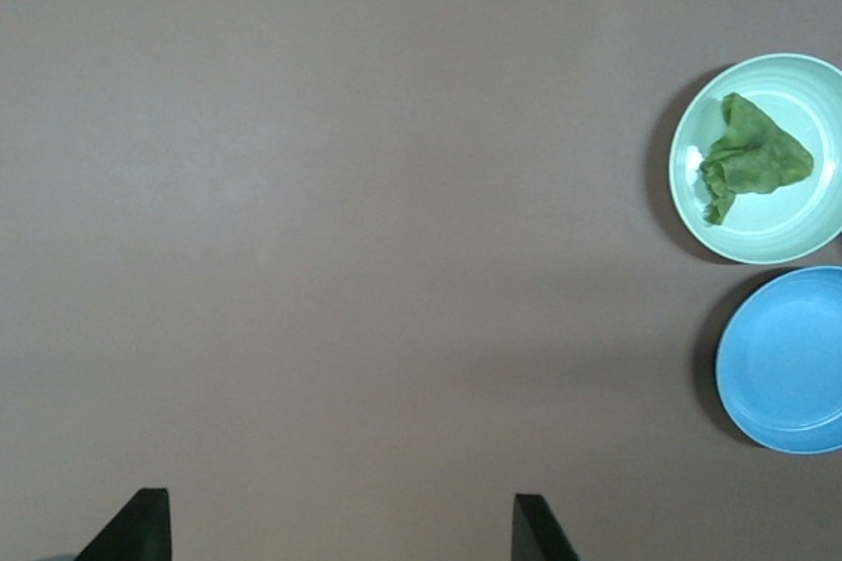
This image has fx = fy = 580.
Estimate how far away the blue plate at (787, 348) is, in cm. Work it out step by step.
Actual span ≈ 18.9 cm
Edges: (785, 274), (785, 451)
Apparent span = 451 − 274 = 177 px
Distance from the camera = focal length × actual span / apparent span = 580 × 18.9 / 177 = 61.9 cm
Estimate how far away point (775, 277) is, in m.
0.599
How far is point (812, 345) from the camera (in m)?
0.603
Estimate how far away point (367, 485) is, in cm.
63.7
